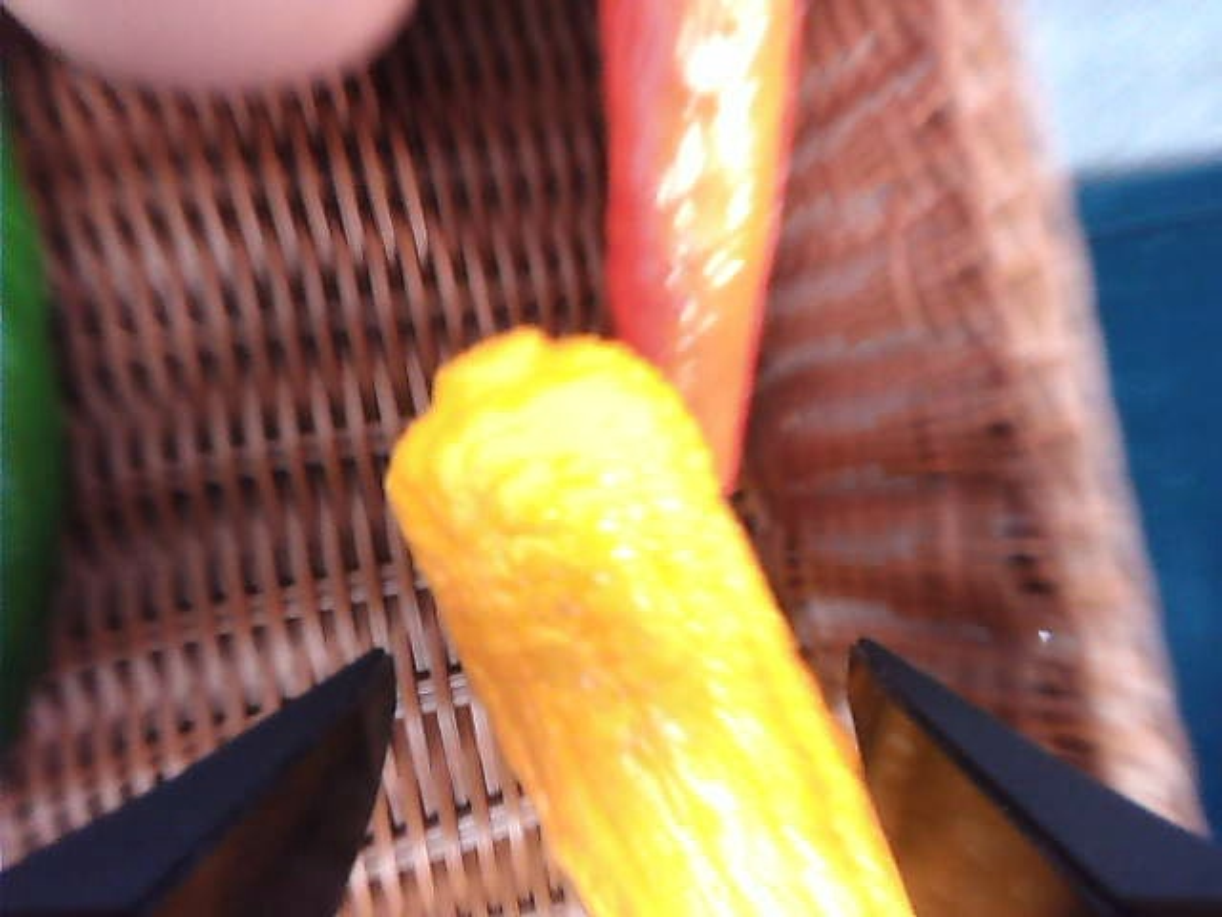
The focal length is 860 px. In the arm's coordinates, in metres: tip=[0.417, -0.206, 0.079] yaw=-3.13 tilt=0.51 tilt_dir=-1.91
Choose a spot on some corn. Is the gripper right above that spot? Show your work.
Corn: pixel (629, 669)
Going straight down, the gripper lands at: (632, 668)
Offset right in the image ≈ -0.002 m
Offset up in the image ≈ 0.001 m
Image right, in the arm's axes = (cos(yaw), sin(yaw)) = (cos(-3.13), sin(-3.13)) = (-1.000, -0.012)
Image up, in the arm's axes = (-sin(yaw), cos(yaw)) = (0.012, -1.000)
Move = offset right · image right + offset up · image up = -0.002 · (-1.000, -0.012) + 0.001 · (0.012, -1.000) = (0.002, -0.001) m
Target = tip + move = (0.417, -0.206) + (0.002, -0.001) = (0.419, -0.207) m
Length of the move = √(0.002² + (-0.001)²) = 0.002 m
Lined up (within 0.02 m)? 0.002 < 0.02, so yes
